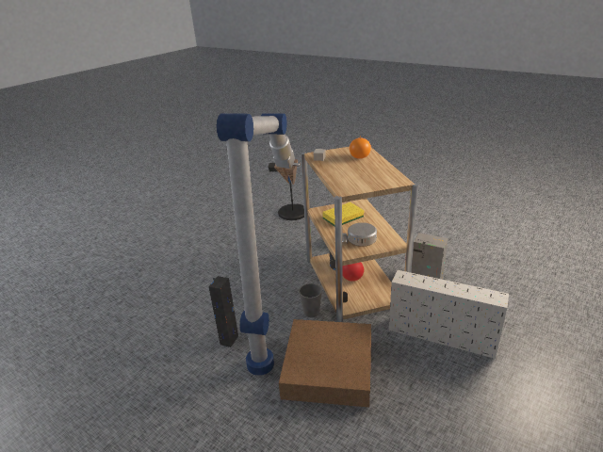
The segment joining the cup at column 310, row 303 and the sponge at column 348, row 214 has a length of 31 cm.
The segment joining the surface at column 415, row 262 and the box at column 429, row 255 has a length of 6 cm.
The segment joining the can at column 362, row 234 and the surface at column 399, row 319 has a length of 26 cm.
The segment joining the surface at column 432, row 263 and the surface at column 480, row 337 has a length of 31 cm.
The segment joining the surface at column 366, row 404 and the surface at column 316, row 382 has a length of 13 cm.
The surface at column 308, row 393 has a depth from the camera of 109 cm.
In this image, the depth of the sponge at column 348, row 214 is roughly 142 cm.
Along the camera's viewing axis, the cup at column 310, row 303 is 133 cm out.
